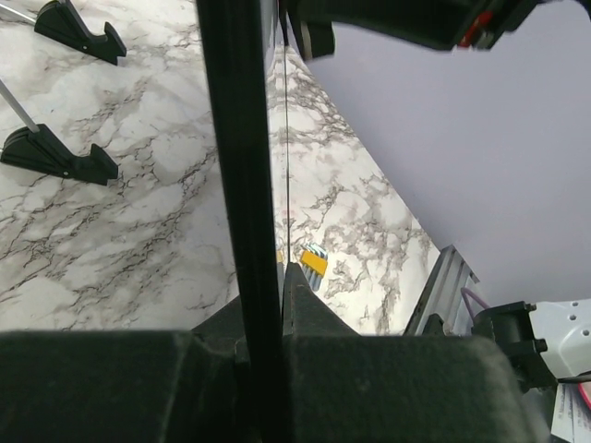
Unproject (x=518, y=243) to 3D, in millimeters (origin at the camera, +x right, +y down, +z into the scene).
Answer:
(387, 30, 629)

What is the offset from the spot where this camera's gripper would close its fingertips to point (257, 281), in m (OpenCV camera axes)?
(0.000, -0.010, -0.092)

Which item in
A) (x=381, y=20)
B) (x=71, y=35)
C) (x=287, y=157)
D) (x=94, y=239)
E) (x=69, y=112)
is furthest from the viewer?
(x=287, y=157)

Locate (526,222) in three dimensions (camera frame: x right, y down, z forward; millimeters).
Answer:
(388, -5, 607)

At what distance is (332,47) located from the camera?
18.0 cm

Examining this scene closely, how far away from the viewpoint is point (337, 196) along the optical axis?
1.732 feet

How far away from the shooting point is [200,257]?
328 millimetres

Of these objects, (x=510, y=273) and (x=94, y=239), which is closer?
(x=94, y=239)

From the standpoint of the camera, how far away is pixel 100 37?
35.1 cm

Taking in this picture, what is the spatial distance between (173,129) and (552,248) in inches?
24.34

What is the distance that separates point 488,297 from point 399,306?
31.0cm

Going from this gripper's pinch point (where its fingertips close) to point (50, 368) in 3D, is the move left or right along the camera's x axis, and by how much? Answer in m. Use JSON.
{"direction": "left", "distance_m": 0.016}

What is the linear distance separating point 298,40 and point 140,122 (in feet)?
0.772

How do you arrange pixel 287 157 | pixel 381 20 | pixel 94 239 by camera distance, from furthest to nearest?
pixel 287 157 → pixel 94 239 → pixel 381 20

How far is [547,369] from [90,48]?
547mm

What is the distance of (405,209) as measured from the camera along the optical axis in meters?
0.661

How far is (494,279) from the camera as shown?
68.1 cm

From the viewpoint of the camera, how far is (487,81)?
1.842ft

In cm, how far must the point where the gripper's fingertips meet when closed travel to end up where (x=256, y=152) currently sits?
10.6

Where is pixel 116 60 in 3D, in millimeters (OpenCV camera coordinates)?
(-184, -168, 364)

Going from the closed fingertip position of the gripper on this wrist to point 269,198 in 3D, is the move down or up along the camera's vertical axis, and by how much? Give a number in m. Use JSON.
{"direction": "up", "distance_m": 0.023}

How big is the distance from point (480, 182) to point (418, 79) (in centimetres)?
20.5

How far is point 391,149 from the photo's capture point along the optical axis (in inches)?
26.55

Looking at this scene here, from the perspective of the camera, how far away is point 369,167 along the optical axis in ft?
2.108

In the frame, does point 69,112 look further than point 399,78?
No

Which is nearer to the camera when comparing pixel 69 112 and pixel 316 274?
pixel 69 112

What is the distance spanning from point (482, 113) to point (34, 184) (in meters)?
0.604
